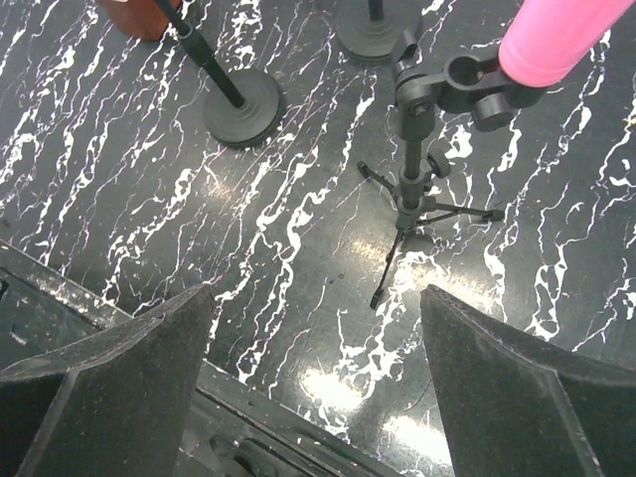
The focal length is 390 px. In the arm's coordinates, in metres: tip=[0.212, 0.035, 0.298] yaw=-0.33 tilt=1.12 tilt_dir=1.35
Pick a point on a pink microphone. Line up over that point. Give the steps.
Pink microphone: at (551, 34)
Spot straight below the gripper: (375, 322)
Gap right in the image ≈ 0.092 m
Gap up in the image ≈ 0.095 m
Image right, in the arm's axes = (cos(yaw), sin(yaw)) = (cos(-0.33), sin(-0.33)) = (0.946, -0.324)
Image up, in the arm's axes = (-sin(yaw), cos(yaw)) = (0.324, 0.946)
Move = gap right × image right + gap up × image up = 0.092 × (0.946, -0.324) + 0.095 × (0.324, 0.946) = (0.118, 0.060) m
Goal = tip + move = (0.212, 0.035) + (0.118, 0.060) = (0.330, 0.095) m
Length of the move = √(0.118² + 0.060²) = 0.132 m
Lined up to begin with (within 0.02 m)? 0.132 ≥ 0.02, so no
